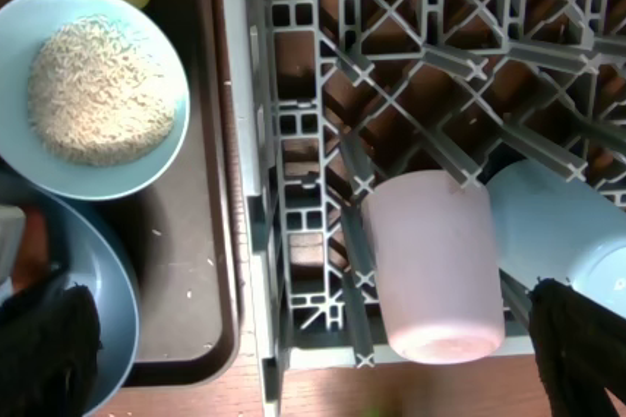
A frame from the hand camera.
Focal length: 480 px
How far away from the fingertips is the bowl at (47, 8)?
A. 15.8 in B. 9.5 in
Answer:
B
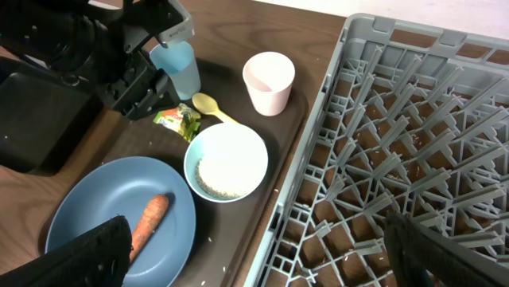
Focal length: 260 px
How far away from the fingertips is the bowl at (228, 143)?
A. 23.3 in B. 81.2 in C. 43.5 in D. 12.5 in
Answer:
D
